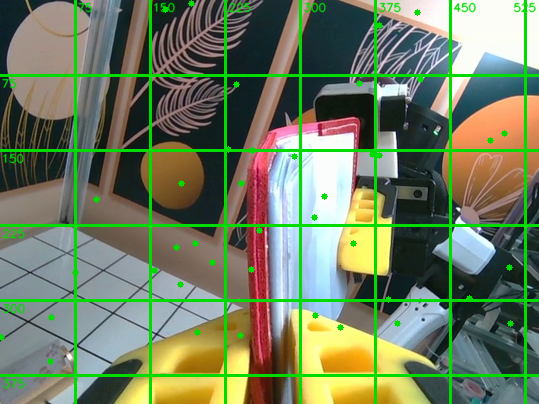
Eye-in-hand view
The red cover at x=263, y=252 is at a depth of 70 millimetres.
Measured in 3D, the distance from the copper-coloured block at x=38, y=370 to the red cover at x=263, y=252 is 582 millimetres.
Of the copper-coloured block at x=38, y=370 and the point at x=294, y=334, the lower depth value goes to the point at x=294, y=334.
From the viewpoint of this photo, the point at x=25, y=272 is 686 millimetres away.
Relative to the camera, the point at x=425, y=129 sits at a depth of 280 millimetres.
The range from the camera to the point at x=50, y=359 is 499 millimetres.
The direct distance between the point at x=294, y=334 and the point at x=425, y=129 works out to 258 millimetres.
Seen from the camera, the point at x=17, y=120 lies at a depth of 683 millimetres.
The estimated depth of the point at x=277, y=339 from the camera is 75 millimetres.
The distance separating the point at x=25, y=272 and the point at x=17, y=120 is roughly 318 millimetres.
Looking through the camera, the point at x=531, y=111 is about 651 millimetres away.
